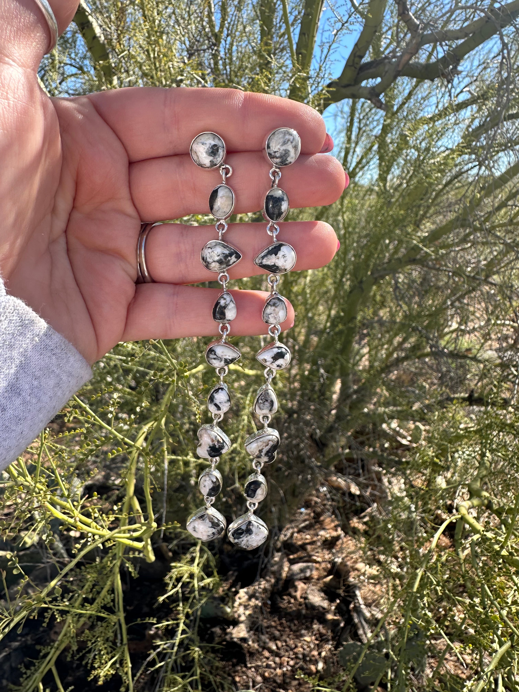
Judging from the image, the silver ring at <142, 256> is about 0.02 m long.
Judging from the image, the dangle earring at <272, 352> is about 0.13 m long.
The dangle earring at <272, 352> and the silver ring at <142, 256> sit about 0.06 m from each other.
